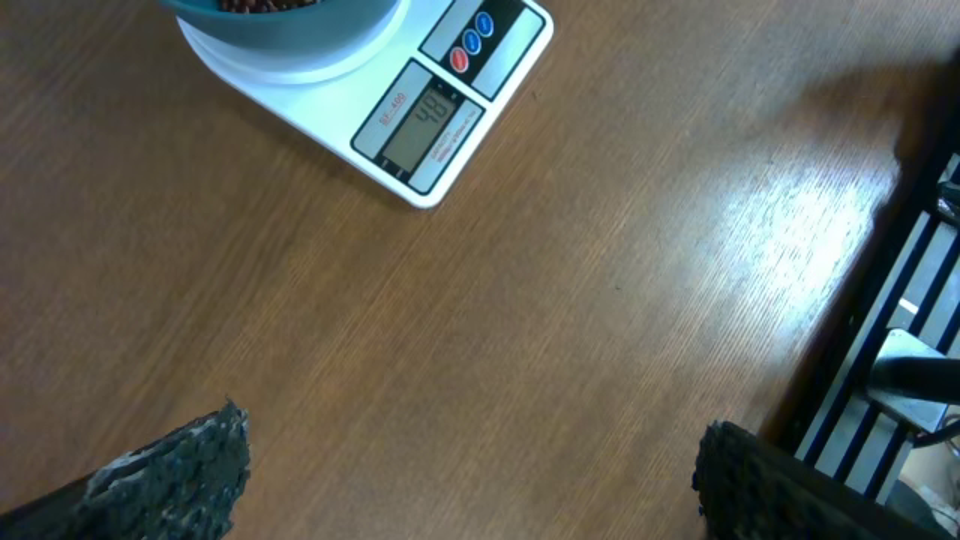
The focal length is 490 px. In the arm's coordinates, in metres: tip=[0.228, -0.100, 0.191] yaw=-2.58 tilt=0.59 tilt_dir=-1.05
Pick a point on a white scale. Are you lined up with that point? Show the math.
White scale: at (398, 98)
Going straight down, the gripper lands at: (469, 371)
Offset right in the image ≈ -0.045 m
Offset up in the image ≈ 0.164 m
Image right, in the arm's axes = (cos(yaw), sin(yaw)) = (cos(-2.58), sin(-2.58)) = (-0.846, -0.533)
Image up, in the arm's axes = (-sin(yaw), cos(yaw)) = (0.533, -0.846)
Move = offset right × image right + offset up × image up = -0.045 × (-0.846, -0.533) + 0.164 × (0.533, -0.846) = (0.125, -0.115) m
Target = tip + move = (0.228, -0.100) + (0.125, -0.115) = (0.353, -0.215) m
Distance to move = √(0.125² + (-0.115)²) = 0.170 m
Lined up (within 0.02 m)? 0.170 ≥ 0.02, so no
